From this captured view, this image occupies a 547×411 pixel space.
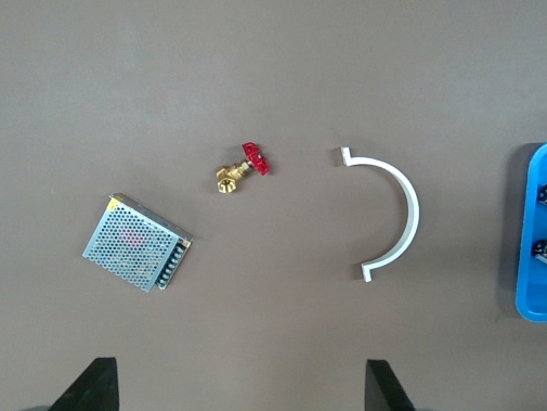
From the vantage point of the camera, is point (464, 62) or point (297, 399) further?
point (297, 399)

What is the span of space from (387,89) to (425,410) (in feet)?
1.67

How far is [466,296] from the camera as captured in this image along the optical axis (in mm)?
640

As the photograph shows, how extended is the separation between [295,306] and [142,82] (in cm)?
39.7

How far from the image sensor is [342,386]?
66.3 centimetres

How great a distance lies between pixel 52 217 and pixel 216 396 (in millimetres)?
380

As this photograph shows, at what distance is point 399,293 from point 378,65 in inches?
13.18

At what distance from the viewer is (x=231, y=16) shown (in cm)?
58.3

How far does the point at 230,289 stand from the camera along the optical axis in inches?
25.18

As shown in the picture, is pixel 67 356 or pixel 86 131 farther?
pixel 67 356

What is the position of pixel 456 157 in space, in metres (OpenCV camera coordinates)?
(0.263, -0.068, 0.609)

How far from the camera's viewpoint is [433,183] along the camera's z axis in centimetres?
61.5

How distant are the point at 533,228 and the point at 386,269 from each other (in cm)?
22.3

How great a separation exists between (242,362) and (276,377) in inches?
2.41

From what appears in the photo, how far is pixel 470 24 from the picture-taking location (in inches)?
22.95

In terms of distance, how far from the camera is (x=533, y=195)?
0.58 metres

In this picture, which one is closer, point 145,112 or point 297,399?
point 145,112

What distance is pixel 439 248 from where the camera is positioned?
0.63 meters

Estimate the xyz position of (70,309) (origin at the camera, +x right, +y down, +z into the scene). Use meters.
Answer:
(-0.318, 0.164, 0.646)

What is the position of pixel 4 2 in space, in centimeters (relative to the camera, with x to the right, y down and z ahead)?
(-37.0, -27.9, 58.1)

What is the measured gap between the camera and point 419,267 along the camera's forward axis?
0.63 m
